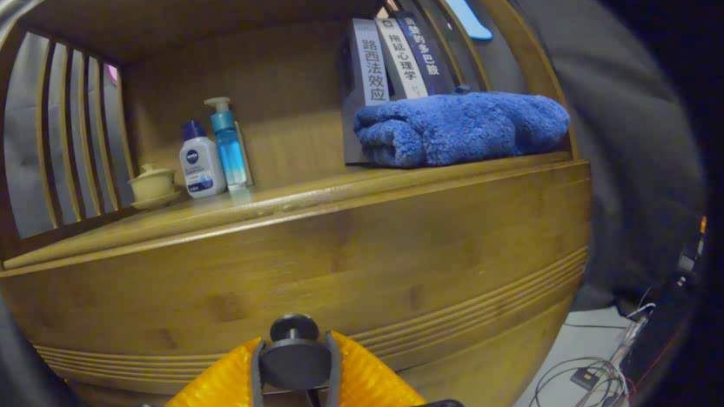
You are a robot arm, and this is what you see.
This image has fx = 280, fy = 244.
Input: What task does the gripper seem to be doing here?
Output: Possibly moving a small dark round object
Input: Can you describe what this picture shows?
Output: A gripper with orange fingers is in front of a wooden cabinet whose shelf holds a lidded cup, two bottles, some books and a blue towel.
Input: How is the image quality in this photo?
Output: It is a wide, fisheye-distorted view that is a little soft, with dark corners.
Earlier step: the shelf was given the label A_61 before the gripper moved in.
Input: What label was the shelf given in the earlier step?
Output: A_61
Input: Camera distance of the white bottle at (x=201, y=163)? Report lengths in mm. A rough figure will do.
Output: 382 millimetres
